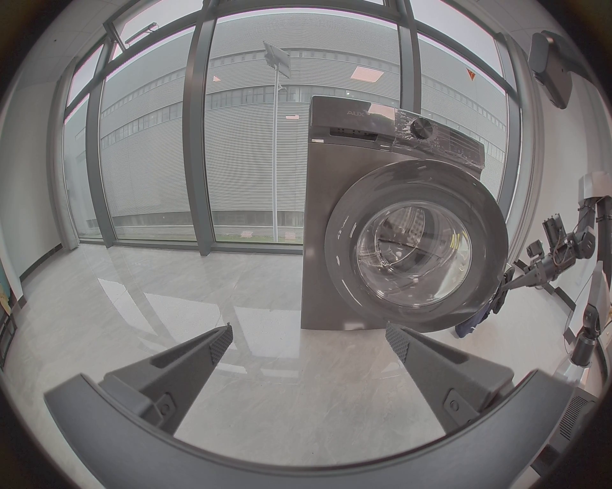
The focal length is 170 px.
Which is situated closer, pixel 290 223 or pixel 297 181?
pixel 297 181

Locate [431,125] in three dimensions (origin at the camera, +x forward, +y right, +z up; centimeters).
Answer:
(32.0, 34.4, 32.6)

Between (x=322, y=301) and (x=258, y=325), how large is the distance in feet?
1.103

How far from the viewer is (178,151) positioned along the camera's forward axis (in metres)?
0.965

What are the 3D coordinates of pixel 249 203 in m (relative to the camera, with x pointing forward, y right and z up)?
(1.198, -0.421, 0.307)

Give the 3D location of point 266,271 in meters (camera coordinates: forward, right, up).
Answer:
(1.093, -0.264, -0.179)

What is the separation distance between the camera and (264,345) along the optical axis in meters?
0.612

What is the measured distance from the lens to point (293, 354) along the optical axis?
587 millimetres

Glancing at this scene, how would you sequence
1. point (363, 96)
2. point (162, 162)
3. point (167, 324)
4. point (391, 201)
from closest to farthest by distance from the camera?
point (391, 201) → point (167, 324) → point (363, 96) → point (162, 162)

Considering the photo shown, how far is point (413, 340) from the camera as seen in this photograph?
0.223 ft

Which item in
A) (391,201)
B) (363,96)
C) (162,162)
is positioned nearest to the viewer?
(391,201)

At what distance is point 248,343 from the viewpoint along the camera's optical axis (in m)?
0.614

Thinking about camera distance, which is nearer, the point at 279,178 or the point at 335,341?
the point at 335,341

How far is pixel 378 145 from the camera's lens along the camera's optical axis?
0.359 m

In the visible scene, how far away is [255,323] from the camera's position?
709 millimetres

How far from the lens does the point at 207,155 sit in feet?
3.356

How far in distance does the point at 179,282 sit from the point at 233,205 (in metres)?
0.673

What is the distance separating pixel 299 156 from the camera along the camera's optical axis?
3.451 feet

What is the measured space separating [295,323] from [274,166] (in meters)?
0.997

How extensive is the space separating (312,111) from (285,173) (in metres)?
0.810

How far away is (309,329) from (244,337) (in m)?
0.288

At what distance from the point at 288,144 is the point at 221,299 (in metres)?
1.057

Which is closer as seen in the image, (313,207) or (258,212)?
(313,207)
